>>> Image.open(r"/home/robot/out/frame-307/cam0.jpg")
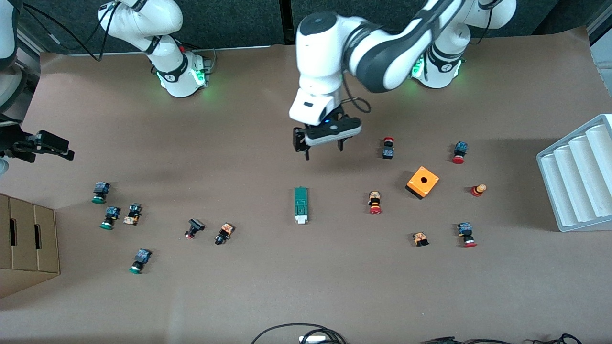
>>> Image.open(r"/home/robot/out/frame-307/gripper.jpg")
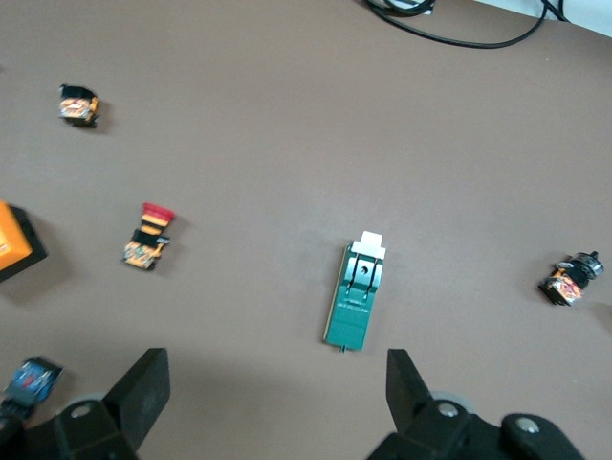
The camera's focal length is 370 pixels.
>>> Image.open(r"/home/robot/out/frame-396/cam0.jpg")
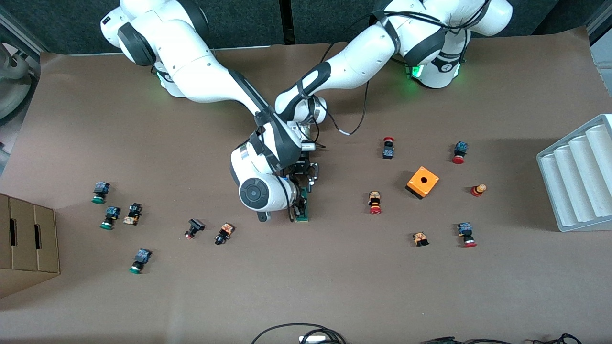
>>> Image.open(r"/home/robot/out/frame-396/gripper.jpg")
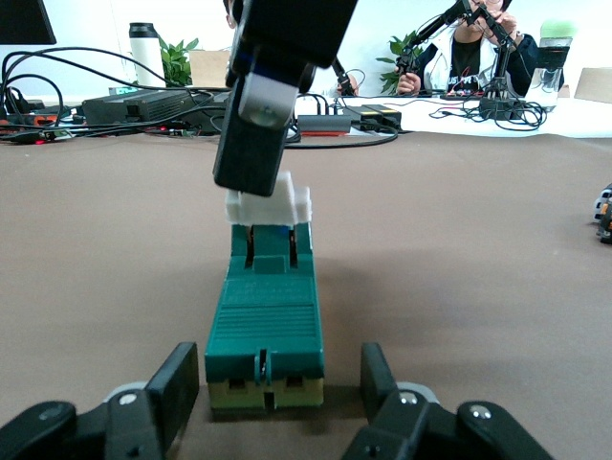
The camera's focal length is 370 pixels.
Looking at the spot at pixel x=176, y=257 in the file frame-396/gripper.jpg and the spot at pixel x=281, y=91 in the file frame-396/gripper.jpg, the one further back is the spot at pixel x=176, y=257 in the file frame-396/gripper.jpg.
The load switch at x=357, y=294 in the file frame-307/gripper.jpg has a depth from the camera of 0.43 m.
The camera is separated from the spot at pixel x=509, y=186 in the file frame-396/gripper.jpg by 0.39 m.
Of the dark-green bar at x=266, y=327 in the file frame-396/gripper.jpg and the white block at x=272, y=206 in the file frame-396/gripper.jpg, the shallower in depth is the dark-green bar.
